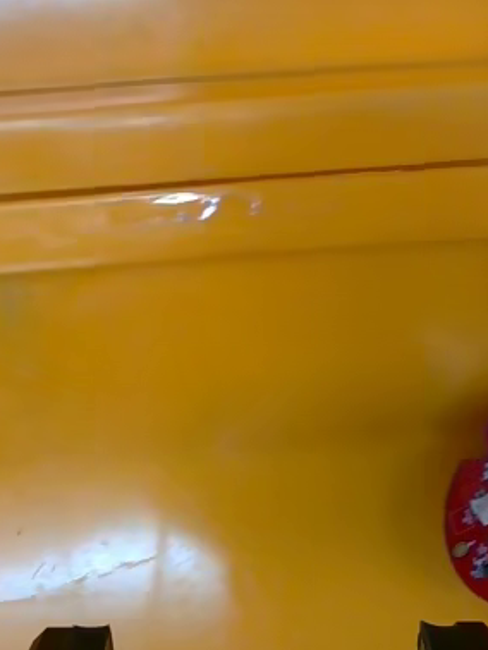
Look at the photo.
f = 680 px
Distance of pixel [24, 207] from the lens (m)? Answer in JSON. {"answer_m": 0.134}
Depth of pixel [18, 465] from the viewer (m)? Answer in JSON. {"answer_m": 0.229}
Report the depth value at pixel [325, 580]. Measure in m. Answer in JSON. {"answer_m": 0.248}
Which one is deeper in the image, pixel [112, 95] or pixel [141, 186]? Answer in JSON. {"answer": "pixel [112, 95]"}
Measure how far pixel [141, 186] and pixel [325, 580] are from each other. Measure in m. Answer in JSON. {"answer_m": 0.173}
